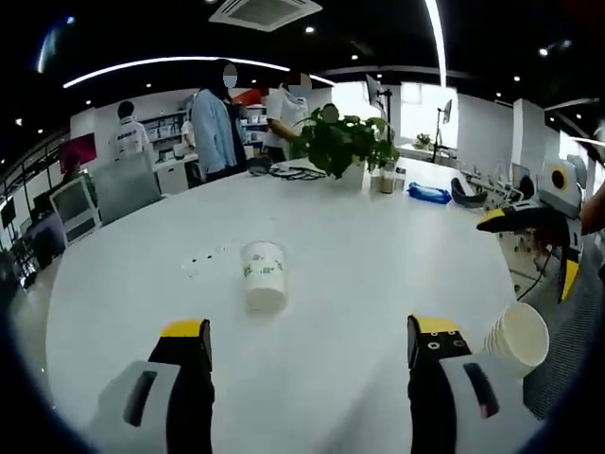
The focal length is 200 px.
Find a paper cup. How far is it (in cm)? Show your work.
Pixel: (263, 260)
Edge pixels: (244, 278), (285, 274)
Size in the image = sqrt((285 - 244)^2 + (278 - 274)^2) = 41 px
Real size: about 5.5 cm
Depth = focal length * real size / size in the image = 200 * 5.5 / 41 = 26.8 cm
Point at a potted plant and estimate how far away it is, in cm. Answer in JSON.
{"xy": [338, 146], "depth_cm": 61.4}
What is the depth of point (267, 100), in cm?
137.4
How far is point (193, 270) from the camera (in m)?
0.326
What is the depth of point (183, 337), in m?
0.070
